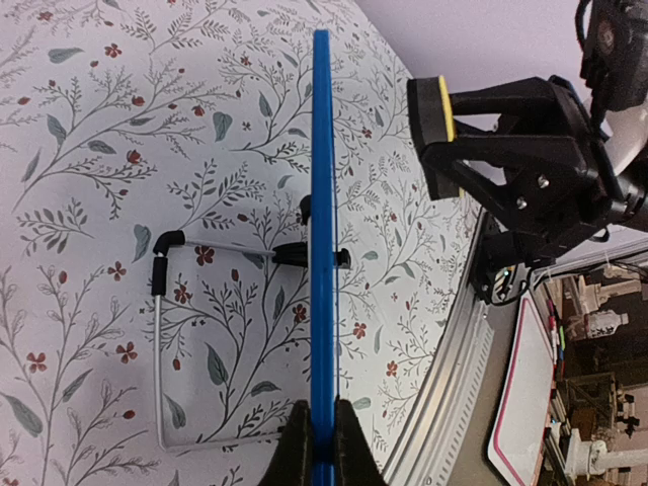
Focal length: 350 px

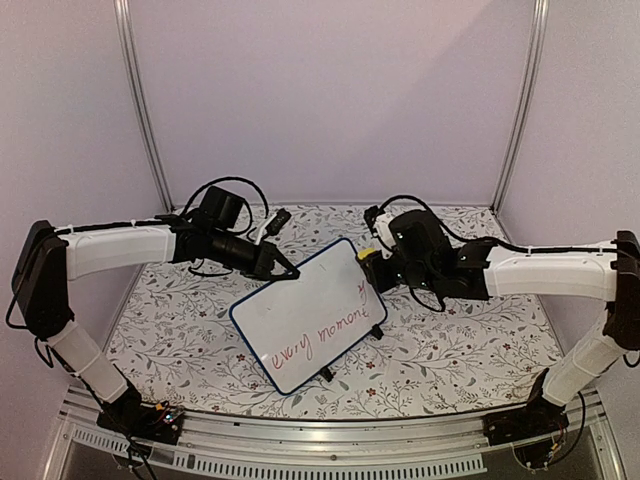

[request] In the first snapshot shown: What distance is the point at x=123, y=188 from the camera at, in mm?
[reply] 221 millimetres.
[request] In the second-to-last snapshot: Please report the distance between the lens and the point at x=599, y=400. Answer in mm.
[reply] 2470 millimetres.
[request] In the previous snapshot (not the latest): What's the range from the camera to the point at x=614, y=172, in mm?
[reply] 132 millimetres.
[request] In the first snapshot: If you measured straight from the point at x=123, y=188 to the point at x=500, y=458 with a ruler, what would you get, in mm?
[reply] 636 millimetres.
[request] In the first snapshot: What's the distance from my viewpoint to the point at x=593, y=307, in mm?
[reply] 1008 millimetres.
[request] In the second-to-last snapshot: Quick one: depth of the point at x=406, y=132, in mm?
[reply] 506 millimetres.
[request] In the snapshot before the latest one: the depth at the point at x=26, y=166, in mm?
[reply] 174 millimetres.
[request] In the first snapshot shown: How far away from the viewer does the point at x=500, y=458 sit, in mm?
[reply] 440 millimetres.
